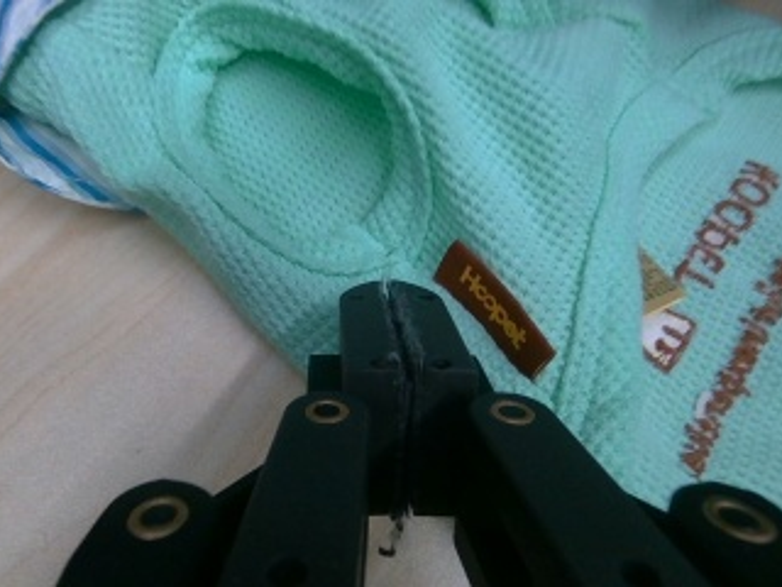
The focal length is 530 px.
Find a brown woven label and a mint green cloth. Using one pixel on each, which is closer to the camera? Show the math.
Brown woven label: pixel (463, 275), depth ≈ 9.9 cm
Mint green cloth: pixel (331, 135), depth ≈ 12.4 cm
Comparison: 9.9 < 12.4
Closer: brown woven label
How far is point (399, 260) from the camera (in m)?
0.10
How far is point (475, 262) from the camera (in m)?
0.10
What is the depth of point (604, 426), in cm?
9.4
